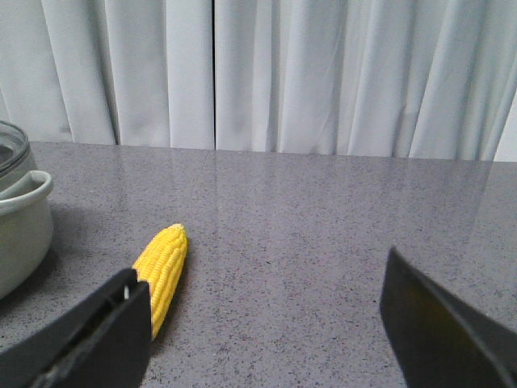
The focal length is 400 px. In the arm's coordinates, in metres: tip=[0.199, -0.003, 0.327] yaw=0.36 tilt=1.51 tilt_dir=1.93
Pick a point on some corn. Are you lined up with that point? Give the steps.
Corn: at (158, 266)
Going straight down, the gripper lands: below the image
Gap right in the image: about -0.105 m
Gap up in the image: about 0.236 m
Image right, in the arm's axes = (cos(yaw), sin(yaw)) = (cos(0.36), sin(0.36)) = (0.936, 0.352)
Image up, in the arm's axes = (-sin(yaw), cos(yaw)) = (-0.352, 0.936)
Move = gap right * image right + gap up * image up = -0.105 * (0.936, 0.352) + 0.236 * (-0.352, 0.936) = (-0.181, 0.184) m
Goal = tip + move = (0.199, -0.003) + (-0.181, 0.184) = (0.018, 0.181) m
Distance to move = sqrt((-0.181)^2 + 0.184^2) = 0.258 m
Lined up (within 0.02 m)? 0.258 >= 0.02, so no
